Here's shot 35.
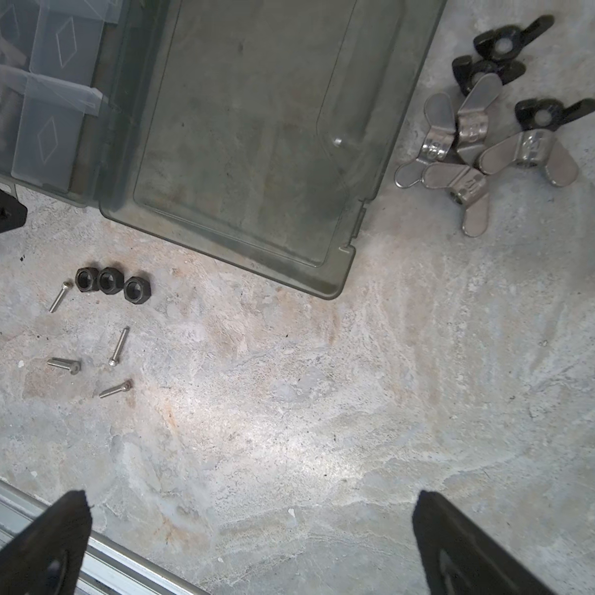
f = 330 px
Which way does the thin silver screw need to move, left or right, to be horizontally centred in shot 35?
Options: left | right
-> right
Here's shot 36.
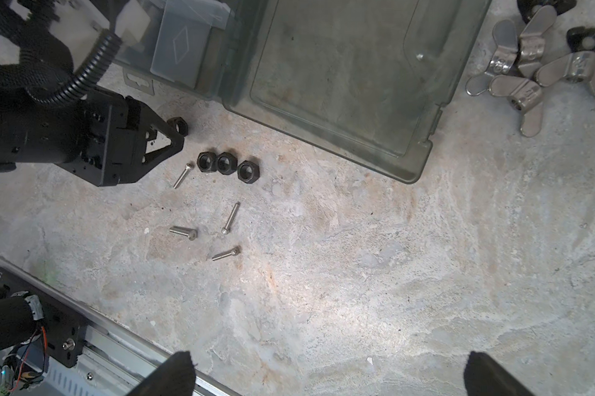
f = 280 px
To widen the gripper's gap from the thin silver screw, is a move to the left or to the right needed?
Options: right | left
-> right
